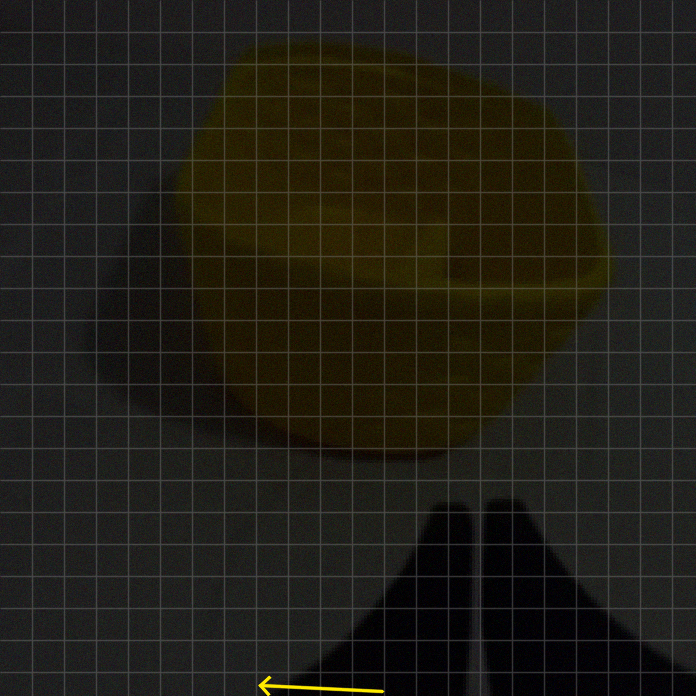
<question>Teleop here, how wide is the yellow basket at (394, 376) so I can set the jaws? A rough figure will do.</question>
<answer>Approx. 18 cm.</answer>
